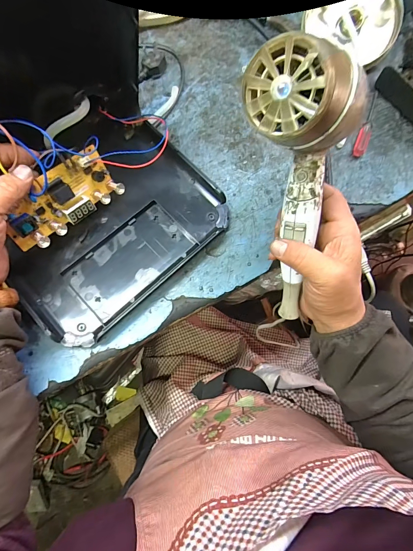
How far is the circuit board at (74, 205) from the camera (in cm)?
32.9
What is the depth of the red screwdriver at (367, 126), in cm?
43.6
